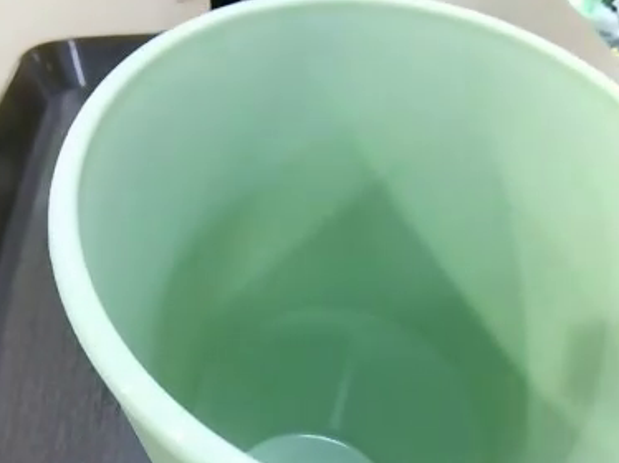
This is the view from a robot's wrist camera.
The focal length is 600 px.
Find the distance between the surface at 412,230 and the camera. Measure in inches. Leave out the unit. 5.6
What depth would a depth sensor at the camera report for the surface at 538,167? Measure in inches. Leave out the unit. 4.6
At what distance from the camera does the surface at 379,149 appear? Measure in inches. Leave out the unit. 5.2
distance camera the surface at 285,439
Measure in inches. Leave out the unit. 7.3
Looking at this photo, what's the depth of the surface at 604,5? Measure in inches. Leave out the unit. 32.7
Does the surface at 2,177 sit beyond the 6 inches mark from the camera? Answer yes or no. yes
